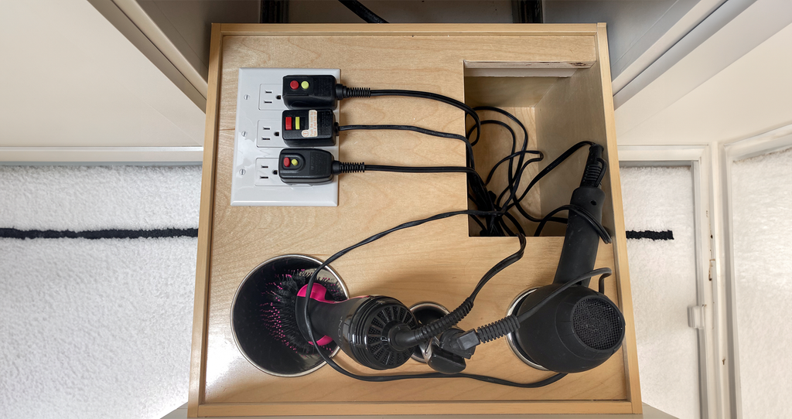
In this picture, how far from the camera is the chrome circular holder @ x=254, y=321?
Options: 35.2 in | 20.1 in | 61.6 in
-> 20.1 in
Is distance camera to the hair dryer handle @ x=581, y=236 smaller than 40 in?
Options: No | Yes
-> Yes
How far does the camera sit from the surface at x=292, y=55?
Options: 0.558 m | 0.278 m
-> 0.558 m
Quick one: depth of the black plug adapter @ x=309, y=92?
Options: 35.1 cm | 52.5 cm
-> 52.5 cm
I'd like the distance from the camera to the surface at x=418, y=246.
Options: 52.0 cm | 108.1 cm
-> 52.0 cm
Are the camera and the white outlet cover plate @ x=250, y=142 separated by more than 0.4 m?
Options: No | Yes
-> Yes
